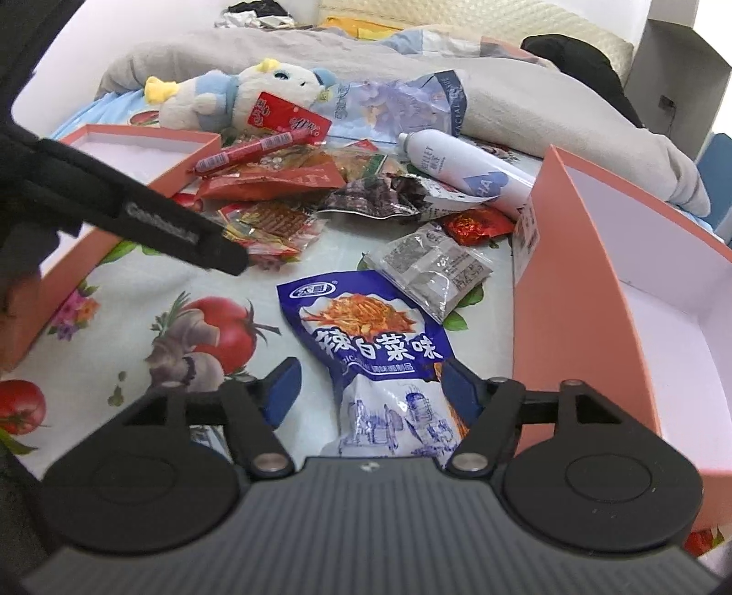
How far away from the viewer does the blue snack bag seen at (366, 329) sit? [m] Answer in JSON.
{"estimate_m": 0.216}
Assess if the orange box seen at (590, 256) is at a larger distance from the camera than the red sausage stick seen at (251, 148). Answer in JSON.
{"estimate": false}
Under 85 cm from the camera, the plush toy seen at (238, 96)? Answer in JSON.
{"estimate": true}
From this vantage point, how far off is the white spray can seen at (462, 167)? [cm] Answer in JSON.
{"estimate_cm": 36.9}
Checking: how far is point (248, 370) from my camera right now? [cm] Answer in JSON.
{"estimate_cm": 19.5}
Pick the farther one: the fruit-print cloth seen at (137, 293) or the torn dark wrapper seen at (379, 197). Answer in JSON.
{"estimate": "torn dark wrapper"}
